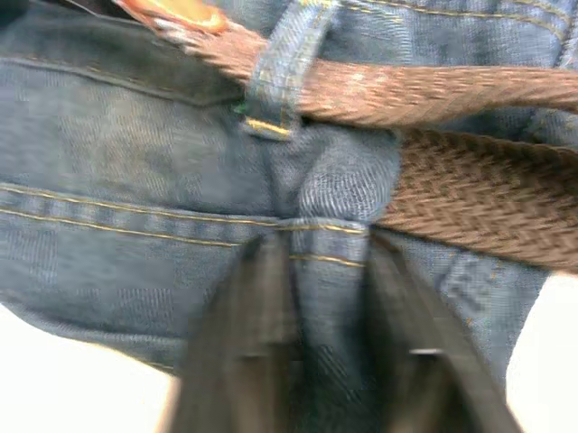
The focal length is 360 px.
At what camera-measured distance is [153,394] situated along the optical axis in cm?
9.5

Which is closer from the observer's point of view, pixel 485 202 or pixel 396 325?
pixel 396 325

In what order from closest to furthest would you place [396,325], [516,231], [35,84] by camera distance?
1. [396,325]
2. [516,231]
3. [35,84]

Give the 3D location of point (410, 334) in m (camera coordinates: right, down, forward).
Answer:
(0.021, 0.021, 0.061)

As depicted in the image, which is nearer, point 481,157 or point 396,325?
point 396,325

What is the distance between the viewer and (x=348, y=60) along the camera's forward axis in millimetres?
105

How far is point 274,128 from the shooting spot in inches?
3.68

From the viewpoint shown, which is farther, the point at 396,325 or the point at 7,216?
the point at 7,216

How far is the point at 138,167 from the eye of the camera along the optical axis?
10.8cm

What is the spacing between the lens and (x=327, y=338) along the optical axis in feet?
0.24

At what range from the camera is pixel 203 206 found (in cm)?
10.4

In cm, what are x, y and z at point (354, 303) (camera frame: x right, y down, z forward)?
(1.4, 1.9, 7.5)

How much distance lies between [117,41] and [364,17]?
0.281 feet

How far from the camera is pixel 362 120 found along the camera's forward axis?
0.284 feet

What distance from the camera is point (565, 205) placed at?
0.09 m

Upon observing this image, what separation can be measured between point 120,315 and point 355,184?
76 millimetres

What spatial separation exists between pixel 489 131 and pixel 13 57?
16.2 centimetres

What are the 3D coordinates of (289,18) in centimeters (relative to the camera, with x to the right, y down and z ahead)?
(0.0, -5.3, 9.4)

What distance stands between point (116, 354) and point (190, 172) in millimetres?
57

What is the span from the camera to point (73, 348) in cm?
10.1

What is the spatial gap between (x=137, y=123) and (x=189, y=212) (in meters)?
0.04

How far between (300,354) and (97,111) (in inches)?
4.02

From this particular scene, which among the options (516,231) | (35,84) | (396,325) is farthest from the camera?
(35,84)
